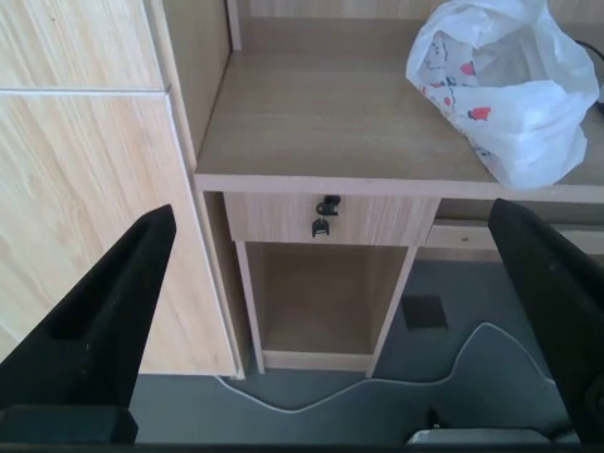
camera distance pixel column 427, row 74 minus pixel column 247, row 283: -11.9 centimeters.
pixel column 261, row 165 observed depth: 52.1 centimeters.
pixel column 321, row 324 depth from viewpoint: 99.3 centimeters.
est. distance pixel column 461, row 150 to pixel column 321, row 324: 57.8 centimeters.
